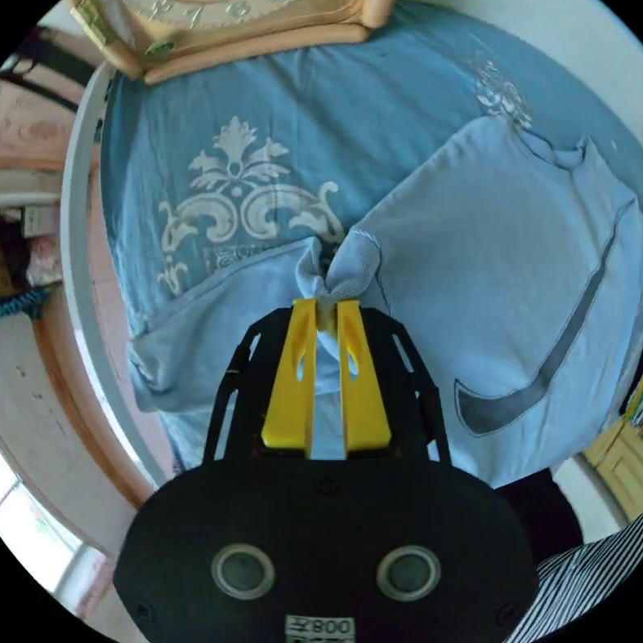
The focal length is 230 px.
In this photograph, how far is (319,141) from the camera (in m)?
0.271

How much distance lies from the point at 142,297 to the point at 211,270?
0.164m

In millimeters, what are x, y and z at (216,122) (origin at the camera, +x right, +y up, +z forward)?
(-175, 323, 266)

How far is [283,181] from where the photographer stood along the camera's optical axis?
0.294 m

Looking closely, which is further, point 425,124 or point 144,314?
point 144,314

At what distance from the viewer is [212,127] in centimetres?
26.9

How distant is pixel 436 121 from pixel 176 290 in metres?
0.519

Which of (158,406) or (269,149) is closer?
(269,149)

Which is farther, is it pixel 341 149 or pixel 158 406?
pixel 158 406

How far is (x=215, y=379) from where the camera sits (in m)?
0.386

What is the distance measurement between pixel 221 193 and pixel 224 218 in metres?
0.041

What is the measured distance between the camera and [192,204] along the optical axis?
31.0 centimetres

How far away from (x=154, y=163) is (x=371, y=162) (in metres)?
0.377

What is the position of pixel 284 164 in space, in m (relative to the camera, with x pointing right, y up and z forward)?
(-0.055, 0.227, 0.285)

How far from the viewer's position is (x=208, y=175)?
11.62 inches

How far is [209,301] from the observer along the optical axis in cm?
34.0

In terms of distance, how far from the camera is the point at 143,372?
35.5 cm

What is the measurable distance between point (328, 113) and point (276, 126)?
0.261ft

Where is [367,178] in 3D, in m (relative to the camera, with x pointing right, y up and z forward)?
(0.065, 0.203, 0.285)

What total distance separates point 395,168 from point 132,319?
53.7cm

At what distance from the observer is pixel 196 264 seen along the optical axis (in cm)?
33.8
